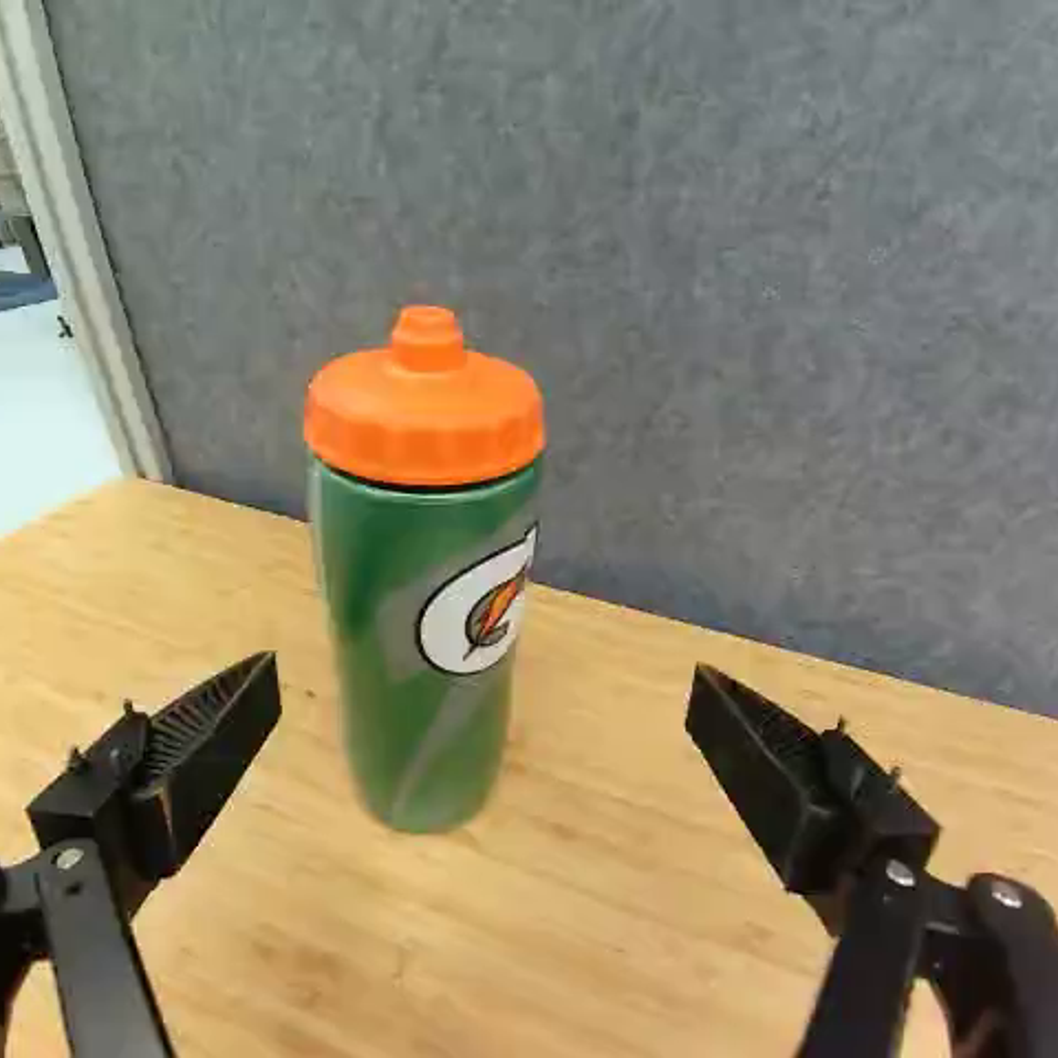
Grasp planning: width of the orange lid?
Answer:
6.5 cm
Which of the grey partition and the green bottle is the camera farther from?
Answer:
the grey partition
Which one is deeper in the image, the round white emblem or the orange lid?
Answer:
the round white emblem
